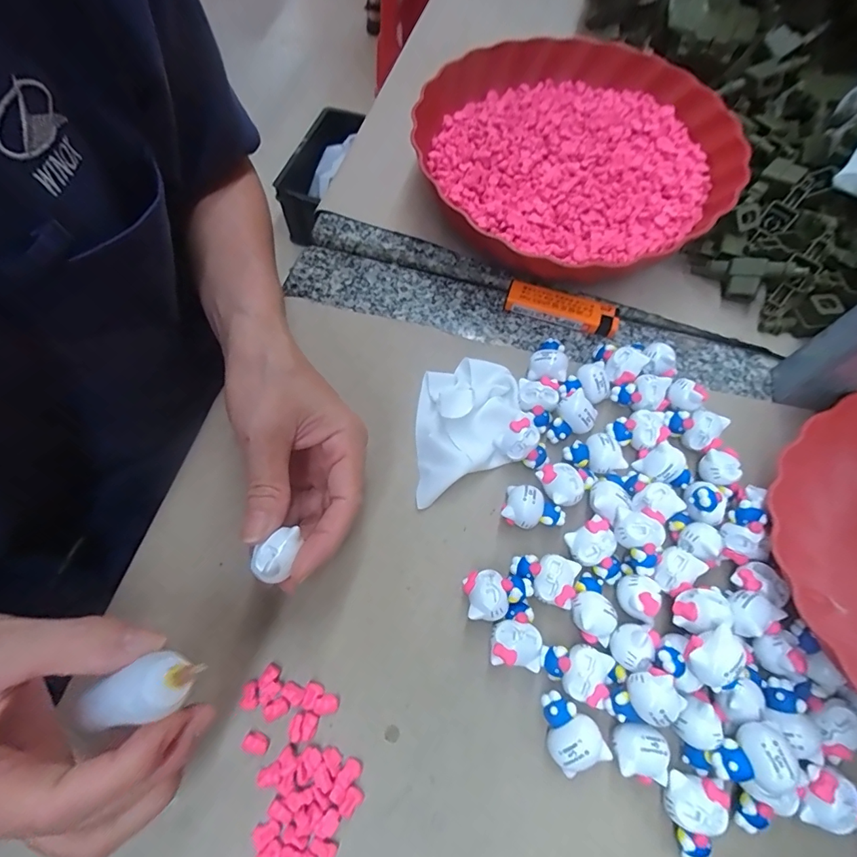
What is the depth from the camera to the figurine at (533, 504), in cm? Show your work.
Opposite edges: (500, 513), (565, 513)
Real size across the line of sight ≈ 3.8 cm
Size in pixels = 565 − 500 = 65 px
Focal length ≈ 460 px
Distance = focal length × real size ÷ size in pixels = 460 × 3.8 ÷ 65 = 26.9 cm
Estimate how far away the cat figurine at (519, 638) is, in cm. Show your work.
Opposite edges: (520, 603), (520, 667)
Real size across the line of sight ≈ 3.4 cm
Size in pixels = 667 − 603 = 64 px
Distance = focal length × real size ÷ size in pixels = 460 × 3.4 ÷ 64 = 24.4 cm
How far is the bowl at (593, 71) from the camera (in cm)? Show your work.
Opposite edges: (417, 160), (750, 160)
Real size across the line of sight ≈ 26.5 cm
Size in pixels = 750 − 417 = 333 px
Distance = focal length × real size ÷ size in pixels = 460 × 26.5 ÷ 333 = 36.6 cm
